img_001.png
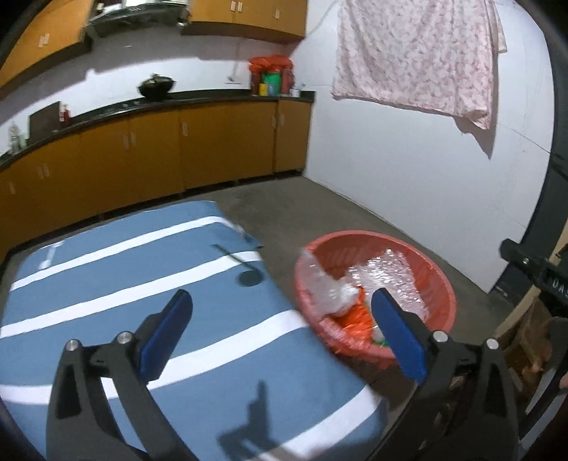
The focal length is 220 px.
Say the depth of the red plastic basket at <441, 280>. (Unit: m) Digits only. 0.31
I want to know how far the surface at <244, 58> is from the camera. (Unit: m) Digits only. 1.64
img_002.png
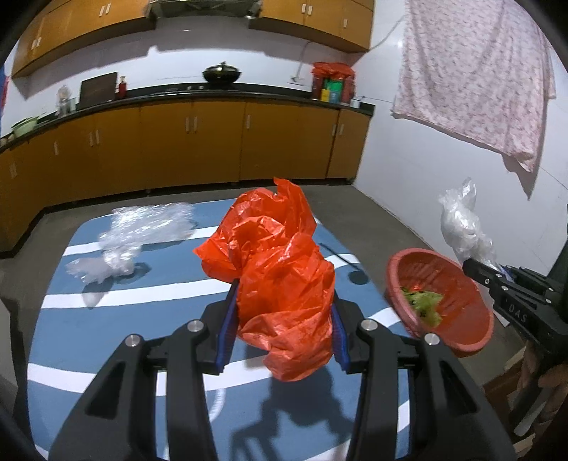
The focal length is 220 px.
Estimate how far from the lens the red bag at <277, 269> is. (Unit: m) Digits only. 0.09
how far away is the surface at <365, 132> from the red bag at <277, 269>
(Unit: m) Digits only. 2.10
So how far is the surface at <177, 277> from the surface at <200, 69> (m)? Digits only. 1.98
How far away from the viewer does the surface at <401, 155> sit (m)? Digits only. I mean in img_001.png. 1.23
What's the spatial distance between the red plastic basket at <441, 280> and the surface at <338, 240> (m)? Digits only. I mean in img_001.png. 0.21
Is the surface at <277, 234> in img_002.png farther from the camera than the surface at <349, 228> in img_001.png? no
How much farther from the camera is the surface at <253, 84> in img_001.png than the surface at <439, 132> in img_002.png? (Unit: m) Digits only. 0.64
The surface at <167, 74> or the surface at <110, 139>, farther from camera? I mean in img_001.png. surface at <167, 74>
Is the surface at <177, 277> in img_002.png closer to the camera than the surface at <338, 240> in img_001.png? yes
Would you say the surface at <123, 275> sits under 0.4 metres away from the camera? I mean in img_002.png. yes
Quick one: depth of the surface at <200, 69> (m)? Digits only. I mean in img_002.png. 1.43
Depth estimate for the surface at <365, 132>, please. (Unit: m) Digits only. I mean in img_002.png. 1.80
